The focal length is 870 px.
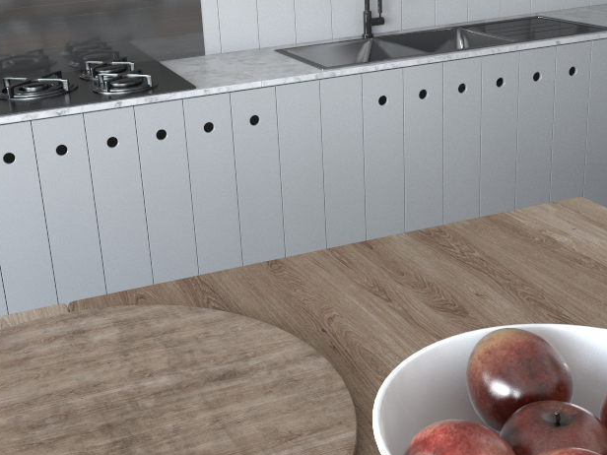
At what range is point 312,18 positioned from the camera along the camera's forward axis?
3.33 m

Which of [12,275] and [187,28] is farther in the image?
[187,28]

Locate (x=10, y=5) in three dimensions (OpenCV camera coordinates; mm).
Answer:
(-1001, -757, 2887)

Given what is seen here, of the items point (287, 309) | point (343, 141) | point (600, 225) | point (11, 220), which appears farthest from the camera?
point (343, 141)

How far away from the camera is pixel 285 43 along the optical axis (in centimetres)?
332

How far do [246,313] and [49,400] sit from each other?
1.06ft

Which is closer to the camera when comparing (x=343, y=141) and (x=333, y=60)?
(x=343, y=141)

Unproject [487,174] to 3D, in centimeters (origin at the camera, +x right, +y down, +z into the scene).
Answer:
(66, -19, 318)

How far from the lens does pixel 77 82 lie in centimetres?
285

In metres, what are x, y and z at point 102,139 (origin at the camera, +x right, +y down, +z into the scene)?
(-0.61, -0.27, 2.59)

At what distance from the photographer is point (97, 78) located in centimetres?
286

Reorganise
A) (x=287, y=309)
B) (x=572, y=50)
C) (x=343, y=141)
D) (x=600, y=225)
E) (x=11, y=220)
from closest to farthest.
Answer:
1. (x=287, y=309)
2. (x=600, y=225)
3. (x=11, y=220)
4. (x=343, y=141)
5. (x=572, y=50)

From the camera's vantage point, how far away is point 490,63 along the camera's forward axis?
3.03 metres

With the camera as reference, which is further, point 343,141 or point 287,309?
point 343,141

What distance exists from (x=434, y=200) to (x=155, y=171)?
3.37 feet

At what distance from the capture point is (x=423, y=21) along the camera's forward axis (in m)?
3.52

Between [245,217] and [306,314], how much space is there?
1.65 meters

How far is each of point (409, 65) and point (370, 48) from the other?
0.45 meters

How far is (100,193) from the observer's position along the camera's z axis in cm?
264

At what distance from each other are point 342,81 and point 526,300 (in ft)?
5.59

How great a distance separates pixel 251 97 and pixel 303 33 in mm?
710

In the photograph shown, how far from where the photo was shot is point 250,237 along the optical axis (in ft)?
9.49

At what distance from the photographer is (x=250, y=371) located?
1059 millimetres
